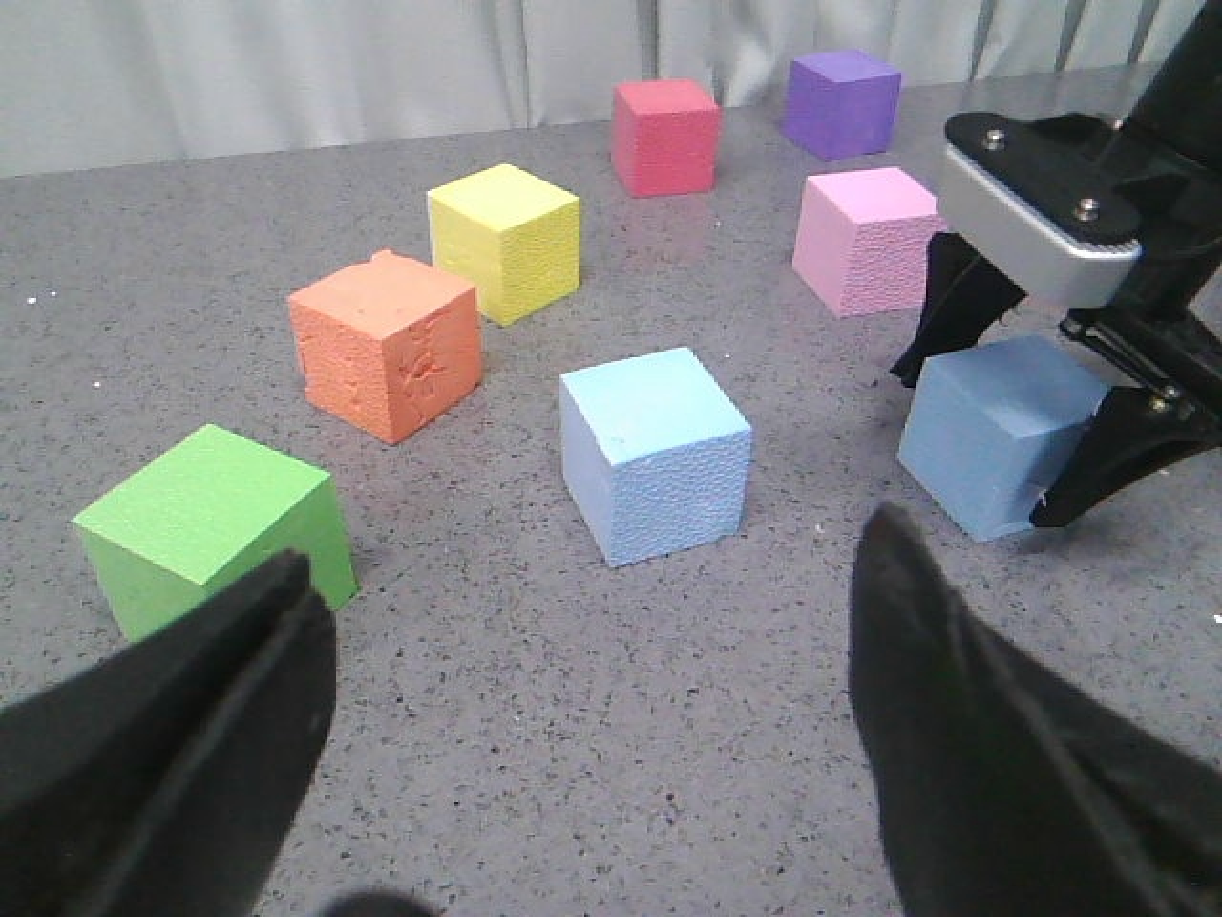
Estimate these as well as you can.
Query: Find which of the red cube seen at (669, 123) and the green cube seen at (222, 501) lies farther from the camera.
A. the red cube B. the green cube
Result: A. the red cube
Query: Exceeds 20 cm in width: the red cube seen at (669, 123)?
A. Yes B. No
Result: B. No
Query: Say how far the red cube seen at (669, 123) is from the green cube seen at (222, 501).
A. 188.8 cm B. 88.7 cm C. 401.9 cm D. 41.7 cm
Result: D. 41.7 cm
